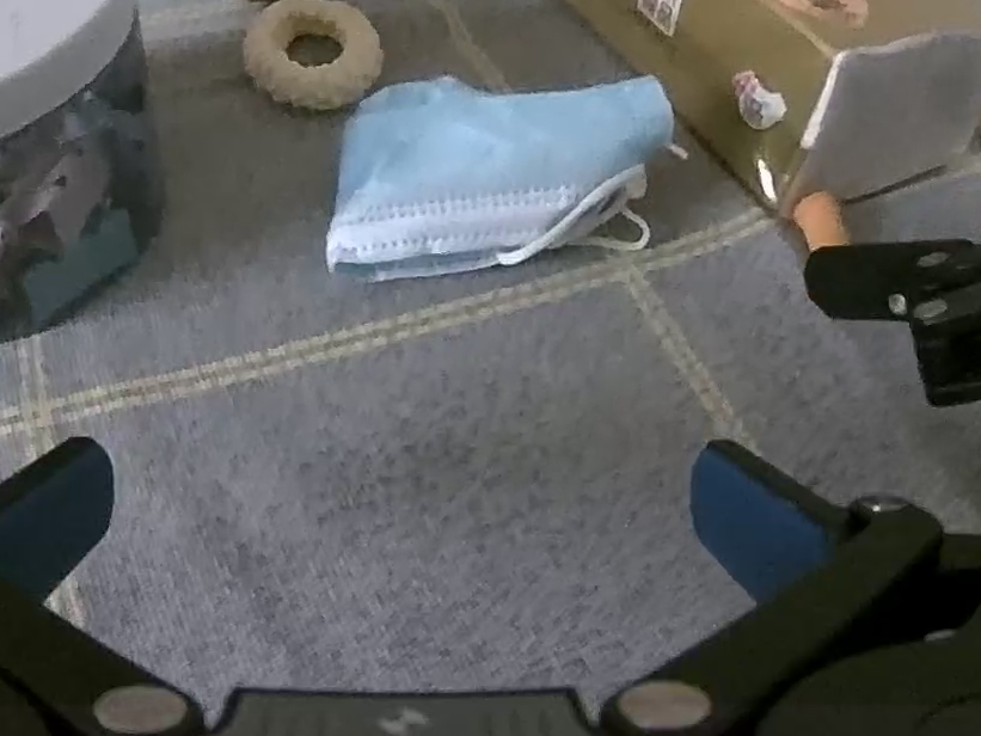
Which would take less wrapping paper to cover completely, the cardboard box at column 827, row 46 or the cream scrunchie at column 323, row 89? The cream scrunchie
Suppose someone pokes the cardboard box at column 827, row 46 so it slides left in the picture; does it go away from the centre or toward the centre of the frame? Toward the centre
